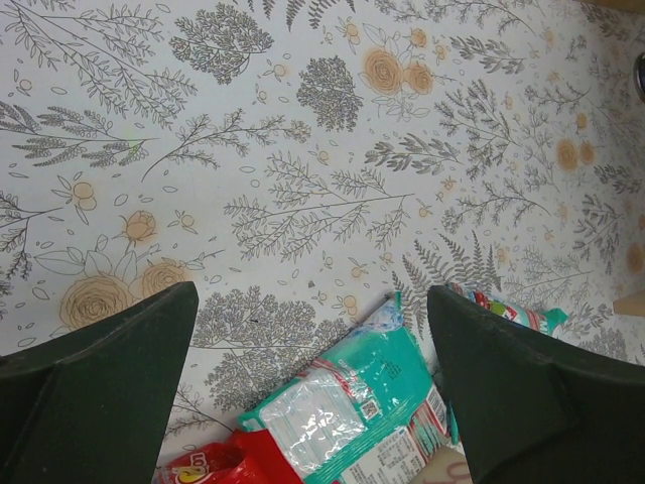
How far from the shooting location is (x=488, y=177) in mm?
394

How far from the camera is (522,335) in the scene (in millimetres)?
94

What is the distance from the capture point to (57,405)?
0.231ft

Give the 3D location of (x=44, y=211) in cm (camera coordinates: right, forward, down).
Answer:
(-15.9, 23.0, -2.0)

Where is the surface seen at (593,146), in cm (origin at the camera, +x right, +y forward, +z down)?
(34.1, 47.8, -12.1)

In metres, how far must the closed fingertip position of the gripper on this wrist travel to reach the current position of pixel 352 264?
0.17

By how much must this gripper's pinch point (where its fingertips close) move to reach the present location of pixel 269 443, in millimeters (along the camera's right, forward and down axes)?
(-26, 87, 101)

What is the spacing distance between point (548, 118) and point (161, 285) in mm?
442

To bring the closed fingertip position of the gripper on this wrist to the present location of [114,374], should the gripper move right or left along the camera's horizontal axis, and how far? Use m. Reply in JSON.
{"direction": "left", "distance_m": 0.045}

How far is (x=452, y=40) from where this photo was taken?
0.38 m

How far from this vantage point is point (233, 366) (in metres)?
0.27

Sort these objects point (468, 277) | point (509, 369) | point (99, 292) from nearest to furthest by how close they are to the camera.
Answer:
point (509, 369) → point (99, 292) → point (468, 277)

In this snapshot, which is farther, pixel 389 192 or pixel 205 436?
pixel 389 192

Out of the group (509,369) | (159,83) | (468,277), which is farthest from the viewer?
(468,277)

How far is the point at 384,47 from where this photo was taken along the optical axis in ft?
1.13

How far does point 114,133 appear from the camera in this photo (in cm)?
24.8

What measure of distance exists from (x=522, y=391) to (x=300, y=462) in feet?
0.73

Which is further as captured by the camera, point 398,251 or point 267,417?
point 398,251

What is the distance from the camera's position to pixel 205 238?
0.886 feet

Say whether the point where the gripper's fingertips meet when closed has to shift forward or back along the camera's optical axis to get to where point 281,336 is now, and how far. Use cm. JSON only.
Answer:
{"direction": "forward", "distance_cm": 14.2}

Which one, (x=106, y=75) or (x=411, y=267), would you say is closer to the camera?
(x=106, y=75)

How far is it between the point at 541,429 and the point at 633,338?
56.4 cm

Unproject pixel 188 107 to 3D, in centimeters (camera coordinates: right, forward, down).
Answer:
(-8.6, 26.9, -9.5)

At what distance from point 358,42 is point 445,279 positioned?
0.22m

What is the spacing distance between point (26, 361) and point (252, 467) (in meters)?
0.18

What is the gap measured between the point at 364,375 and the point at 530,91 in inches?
14.21

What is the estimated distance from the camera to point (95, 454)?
0.08m
